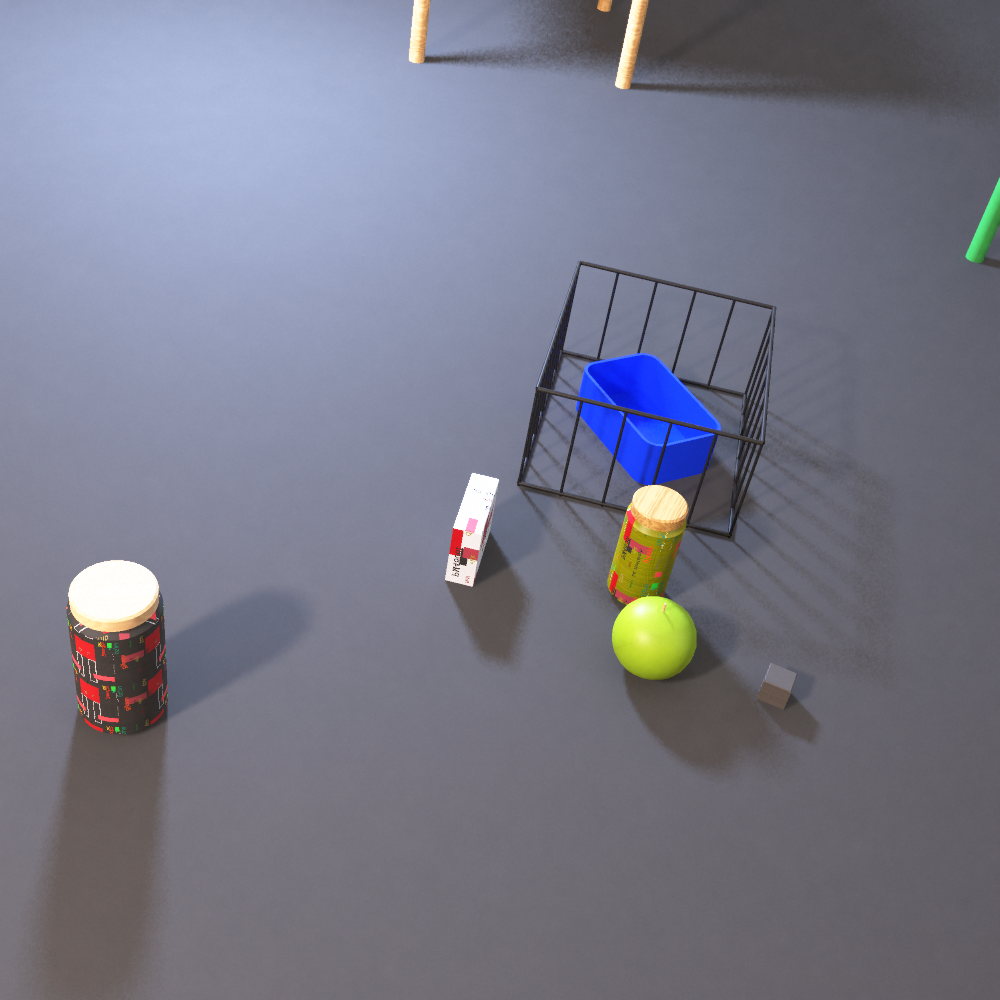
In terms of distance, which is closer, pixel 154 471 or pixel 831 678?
pixel 831 678

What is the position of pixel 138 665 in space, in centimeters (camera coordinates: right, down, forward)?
(-30.0, 13.7, 104.9)

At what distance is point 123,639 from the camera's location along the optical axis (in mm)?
1020

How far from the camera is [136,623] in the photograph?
102.1 centimetres

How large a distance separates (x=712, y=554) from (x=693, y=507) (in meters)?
0.056

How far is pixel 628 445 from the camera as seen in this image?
1462mm

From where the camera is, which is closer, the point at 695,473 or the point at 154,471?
the point at 154,471

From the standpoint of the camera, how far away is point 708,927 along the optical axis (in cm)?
104.3

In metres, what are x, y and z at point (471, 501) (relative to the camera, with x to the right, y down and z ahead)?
(-0.029, 0.002, 1.285)

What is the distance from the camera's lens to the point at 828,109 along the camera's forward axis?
2376 mm

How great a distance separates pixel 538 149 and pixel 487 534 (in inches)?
37.95

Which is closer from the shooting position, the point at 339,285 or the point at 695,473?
the point at 695,473

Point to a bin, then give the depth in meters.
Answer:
(652, 396), 1.582 meters

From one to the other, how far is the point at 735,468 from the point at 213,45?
129.2 centimetres

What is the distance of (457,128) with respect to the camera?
82.45 inches

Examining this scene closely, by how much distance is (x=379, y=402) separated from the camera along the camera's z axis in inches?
59.45

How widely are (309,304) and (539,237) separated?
39.7 cm

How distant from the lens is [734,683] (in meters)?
1.251
